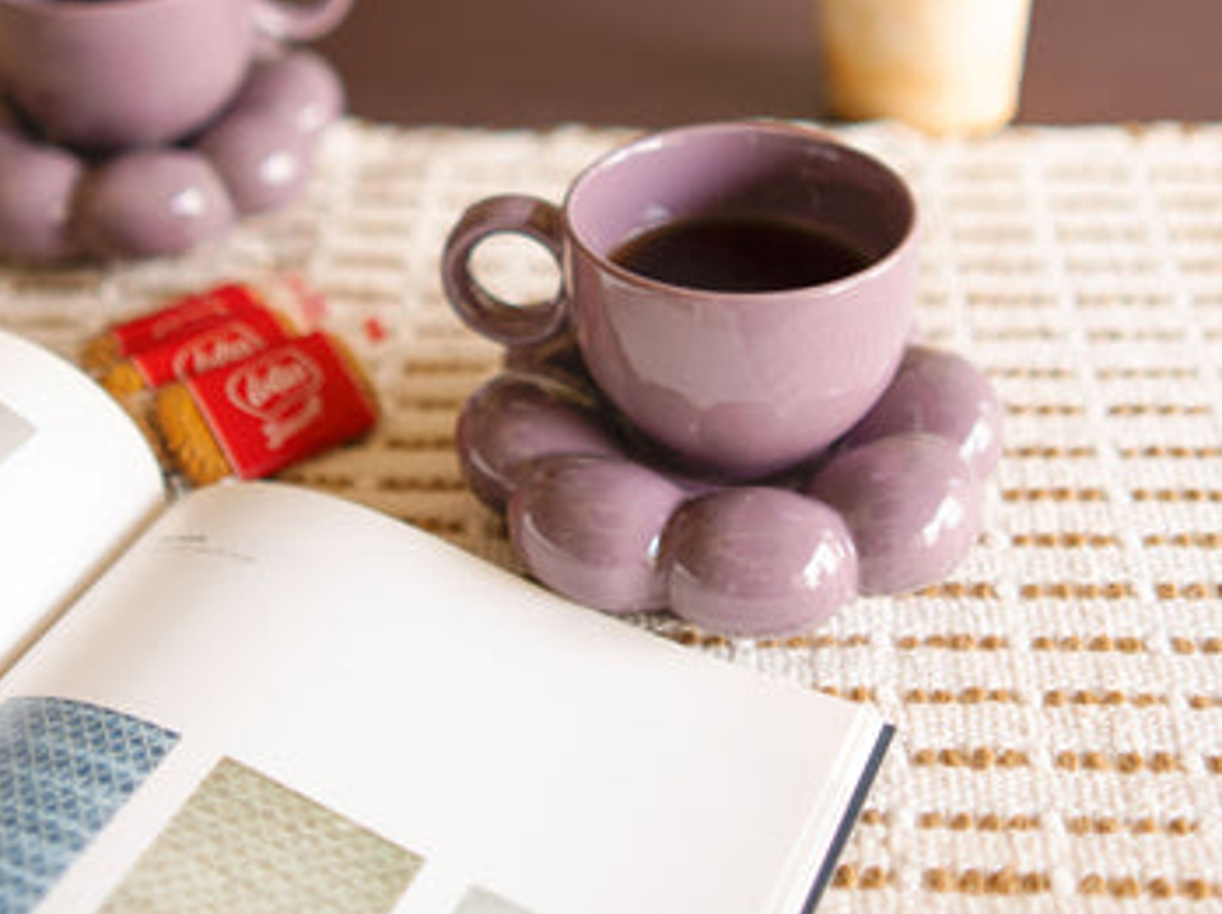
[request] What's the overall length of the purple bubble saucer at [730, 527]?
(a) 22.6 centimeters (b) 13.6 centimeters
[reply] b
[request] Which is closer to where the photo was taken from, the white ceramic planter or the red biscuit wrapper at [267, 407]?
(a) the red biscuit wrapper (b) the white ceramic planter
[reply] a
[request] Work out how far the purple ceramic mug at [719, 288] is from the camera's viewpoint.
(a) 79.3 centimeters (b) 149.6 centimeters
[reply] a
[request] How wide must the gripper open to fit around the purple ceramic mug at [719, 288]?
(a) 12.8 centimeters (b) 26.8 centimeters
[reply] a
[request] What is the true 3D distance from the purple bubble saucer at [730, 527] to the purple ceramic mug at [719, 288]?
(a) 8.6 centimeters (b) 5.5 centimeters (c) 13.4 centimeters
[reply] a
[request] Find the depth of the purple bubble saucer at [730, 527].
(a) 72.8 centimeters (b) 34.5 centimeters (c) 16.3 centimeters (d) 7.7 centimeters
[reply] a
